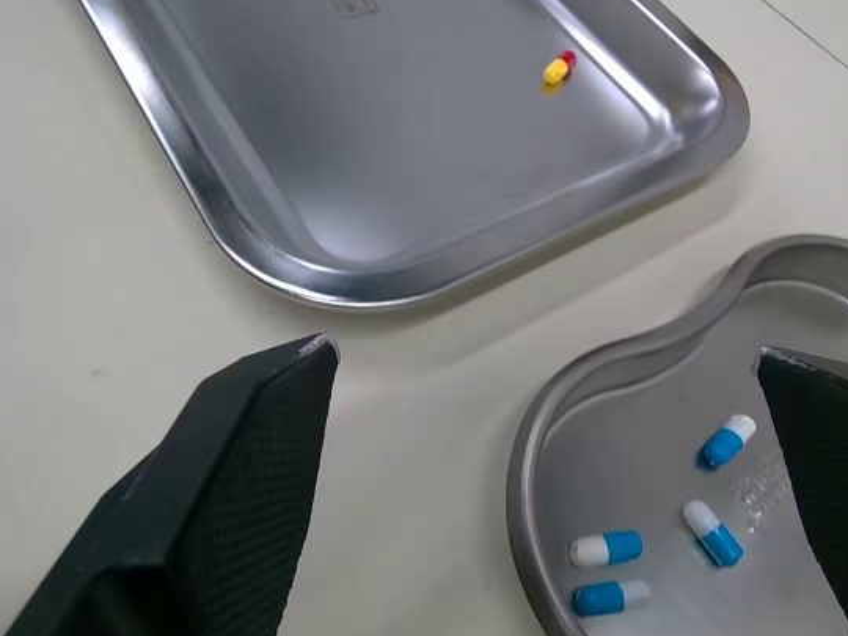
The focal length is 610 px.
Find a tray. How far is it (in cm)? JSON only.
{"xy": [442, 149], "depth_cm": 22.6}
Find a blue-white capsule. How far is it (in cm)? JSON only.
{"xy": [738, 431], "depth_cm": 18.4}
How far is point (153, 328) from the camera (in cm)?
17.3
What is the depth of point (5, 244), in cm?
17.8
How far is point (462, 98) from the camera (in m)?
0.243
